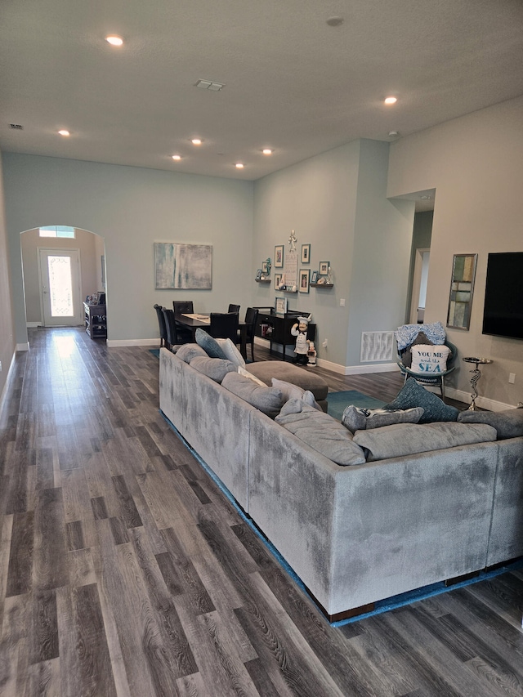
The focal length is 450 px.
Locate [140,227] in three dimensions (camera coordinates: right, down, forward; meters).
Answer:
(-2.37, -2.38, 8.84)

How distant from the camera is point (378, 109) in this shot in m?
5.18

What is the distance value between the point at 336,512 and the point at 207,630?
768mm

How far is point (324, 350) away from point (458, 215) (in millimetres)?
2901

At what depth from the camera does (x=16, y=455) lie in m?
3.68

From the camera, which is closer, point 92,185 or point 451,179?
point 451,179

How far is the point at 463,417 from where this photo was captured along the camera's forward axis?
7.86 feet

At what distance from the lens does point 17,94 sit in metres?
4.97

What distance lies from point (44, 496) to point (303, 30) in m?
3.93

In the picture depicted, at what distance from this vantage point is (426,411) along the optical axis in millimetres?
2361

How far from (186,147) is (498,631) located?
708 centimetres

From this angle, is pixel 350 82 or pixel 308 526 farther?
pixel 350 82

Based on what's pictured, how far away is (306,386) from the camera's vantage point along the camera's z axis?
4441 mm

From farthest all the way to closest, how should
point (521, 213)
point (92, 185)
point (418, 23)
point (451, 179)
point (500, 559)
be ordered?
point (92, 185) → point (451, 179) → point (521, 213) → point (418, 23) → point (500, 559)

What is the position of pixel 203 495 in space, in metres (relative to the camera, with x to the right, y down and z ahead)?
(-0.40, 1.01, 3.09)

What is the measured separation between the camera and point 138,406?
5.02 meters

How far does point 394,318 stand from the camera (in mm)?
7172

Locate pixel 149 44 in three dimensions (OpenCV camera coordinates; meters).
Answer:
(-0.95, -2.57, 3.80)

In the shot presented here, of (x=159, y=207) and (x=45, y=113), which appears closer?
(x=45, y=113)

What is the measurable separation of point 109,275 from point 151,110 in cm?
401

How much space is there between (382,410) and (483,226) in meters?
3.75

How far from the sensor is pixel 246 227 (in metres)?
9.76

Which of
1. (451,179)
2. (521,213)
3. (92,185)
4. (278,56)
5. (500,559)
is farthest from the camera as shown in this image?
(92,185)
